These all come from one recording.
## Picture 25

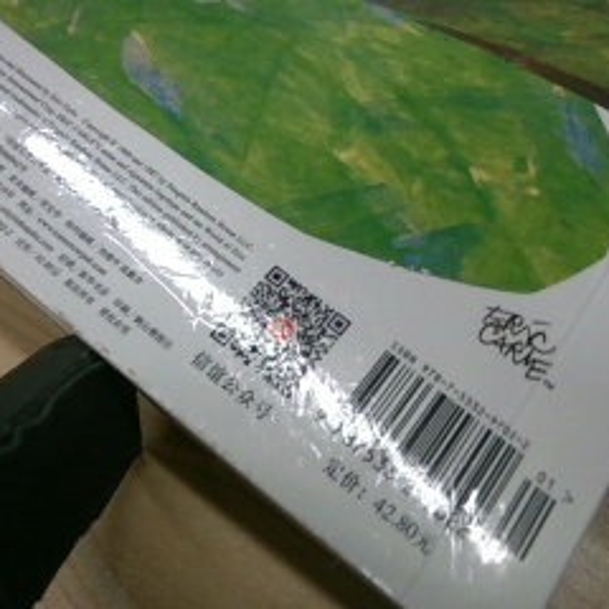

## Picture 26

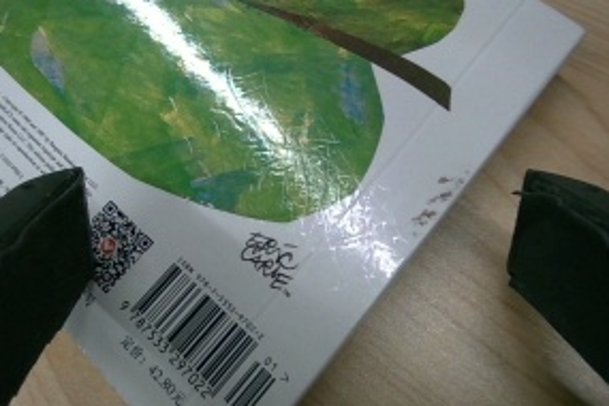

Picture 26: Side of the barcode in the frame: left.
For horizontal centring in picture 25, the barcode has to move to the left.
